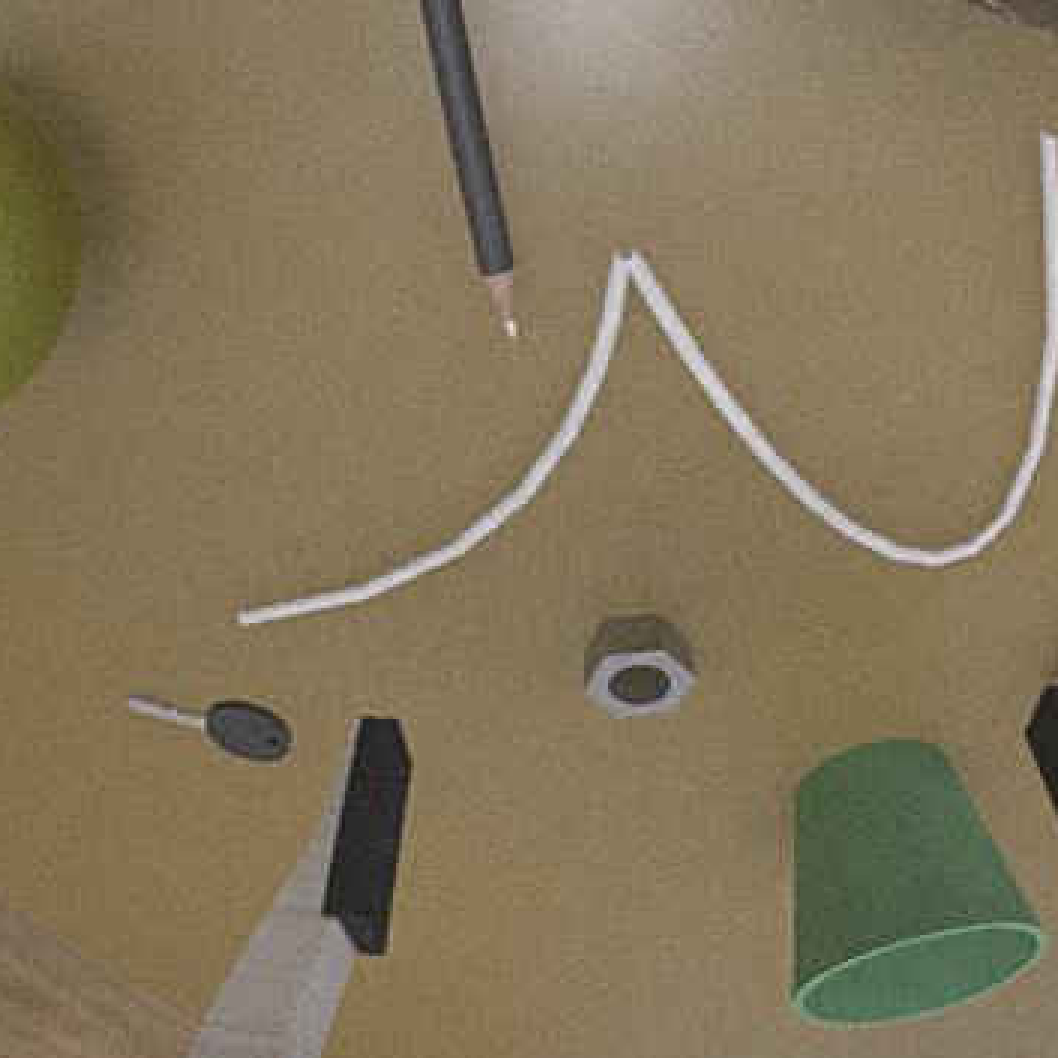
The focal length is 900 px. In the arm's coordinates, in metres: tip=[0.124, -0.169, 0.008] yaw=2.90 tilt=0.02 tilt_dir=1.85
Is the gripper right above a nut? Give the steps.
Nut: pixel (639, 681)
Spot straight below the gripper: (684, 431)
Offset right in the picture ≈ -0.009 m
Offset up in the picture ≈ -0.079 m
Picture right, in the arm's axes = (cos(yaw), sin(yaw)) = (cos(2.90), sin(2.90)) = (-0.971, 0.239)
Picture up, in the arm's axes = (-sin(yaw), cos(yaw)) = (-0.239, -0.971)
Move = offset right × picture right + offset up × picture up = -0.009 × (-0.971, 0.239) + (-0.079) × (-0.239, -0.971) = (0.028, 0.075) m
Goal = tip + move = (0.124, -0.169) + (0.028, 0.075) = (0.152, -0.094) m
Distance to move = √(0.028² + 0.075²) = 0.080 m
Lined up (within 0.02 m)? 0.080 ≥ 0.02, so no
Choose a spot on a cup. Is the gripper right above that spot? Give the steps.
Cup: pixel (900, 885)
Spot straight below the gripper: (684, 431)
Offset right in the picture ≈ 0.060 m
Offset up in the picture ≈ -0.115 m
Picture right, in the arm's axes = (cos(yaw), sin(yaw)) = (cos(2.90), sin(2.90)) = (-0.971, 0.239)
Picture up, in the arm's axes = (-sin(yaw), cos(yaw)) = (-0.239, -0.971)
Move = offset right × picture right + offset up × picture up = 0.060 × (-0.971, 0.239) + (-0.115) × (-0.239, -0.971) = (-0.031, 0.126) m
Goal = tip + move = (0.124, -0.169) + (-0.031, 0.126) = (0.093, -0.043) m
Distance to move = √((-0.031)² + 0.126²) = 0.130 m
Lined up (within 0.02 m)? 0.130 ≥ 0.02, so no
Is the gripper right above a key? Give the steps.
Key: pixel (229, 726)
Spot straight below the gripper: (684, 431)
Offset right in the picture ≈ -0.138 m
Offset up in the picture ≈ -0.105 m
Picture right, in the arm's axes = (cos(yaw), sin(yaw)) = (cos(2.90), sin(2.90)) = (-0.971, 0.239)
Picture up, in the arm's axes = (-sin(yaw), cos(yaw)) = (-0.239, -0.971)
Move = offset right × picture right + offset up × picture up = -0.138 × (-0.971, 0.239) + (-0.105) × (-0.239, -0.971) = (0.159, 0.069) m
Goal = tip + move = (0.124, -0.169) + (0.159, 0.069) = (0.283, -0.100) m
Distance to move = √(0.159² + 0.069²) = 0.173 m
Lined up (within 0.02 m)? 0.173 ≥ 0.02, so no
